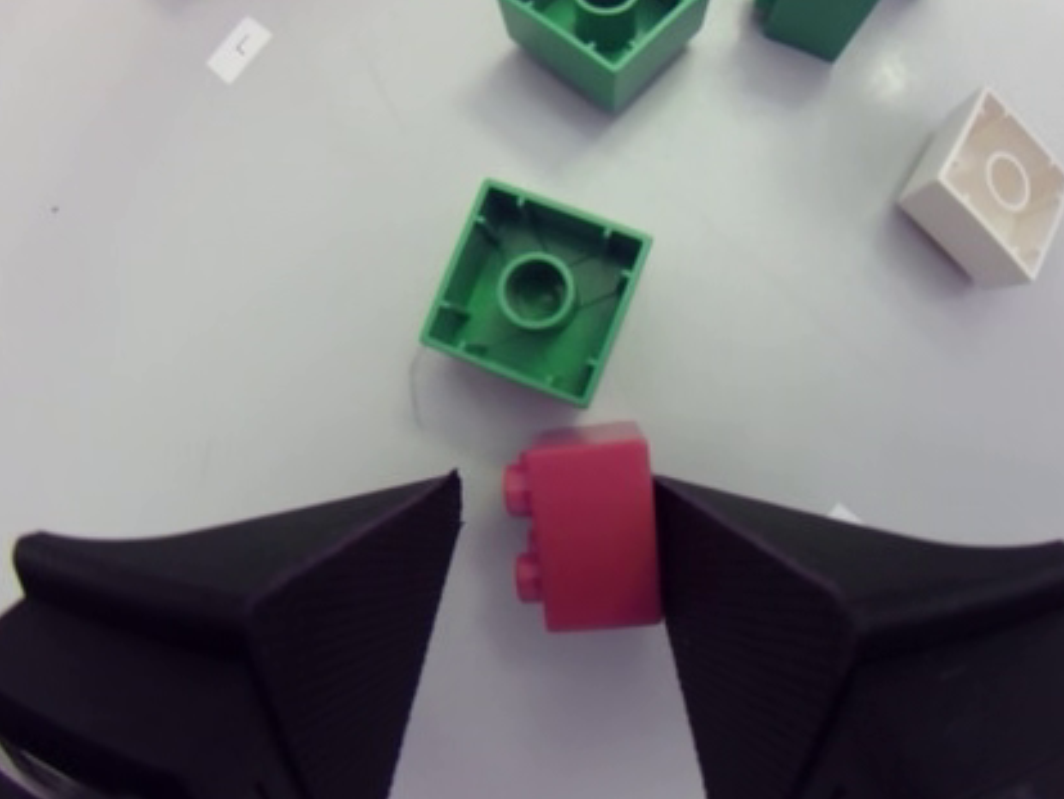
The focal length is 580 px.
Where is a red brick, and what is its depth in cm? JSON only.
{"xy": [587, 533], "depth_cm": 8.7}
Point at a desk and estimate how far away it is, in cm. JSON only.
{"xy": [111, 327], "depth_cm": 13.2}
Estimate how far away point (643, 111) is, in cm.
12.1
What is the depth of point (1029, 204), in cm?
9.2
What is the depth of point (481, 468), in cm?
12.1
